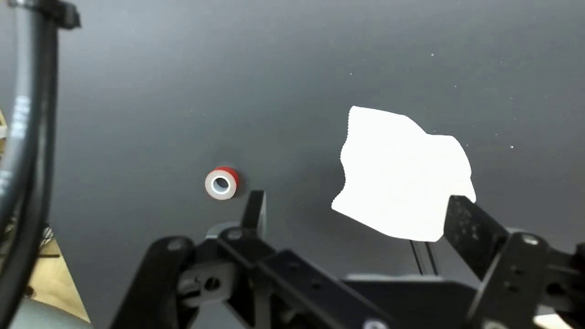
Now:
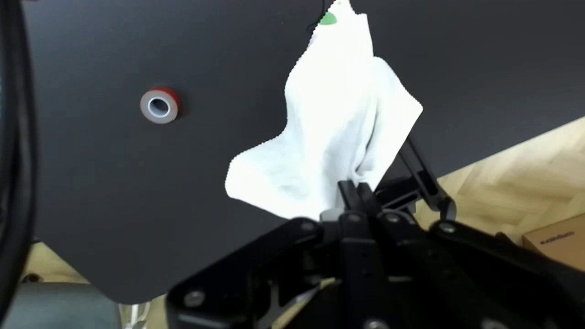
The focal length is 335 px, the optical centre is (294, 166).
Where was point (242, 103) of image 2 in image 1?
[290, 199]
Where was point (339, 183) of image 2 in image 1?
moved
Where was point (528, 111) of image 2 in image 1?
hidden
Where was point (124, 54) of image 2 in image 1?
[207, 134]
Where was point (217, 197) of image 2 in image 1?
hidden
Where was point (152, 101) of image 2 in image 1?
[216, 179]
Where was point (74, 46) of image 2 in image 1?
[170, 118]
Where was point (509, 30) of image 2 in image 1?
[551, 203]
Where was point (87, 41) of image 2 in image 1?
[182, 117]
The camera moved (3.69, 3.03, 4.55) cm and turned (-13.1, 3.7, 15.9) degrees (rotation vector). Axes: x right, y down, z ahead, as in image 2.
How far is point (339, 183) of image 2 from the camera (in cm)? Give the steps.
Same point in image 1: it moved, so can't triangulate
Depth ≈ 16.5 cm
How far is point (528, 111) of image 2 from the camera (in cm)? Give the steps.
Same point in image 1: hidden, so can't triangulate
Depth ≈ 59.3 cm
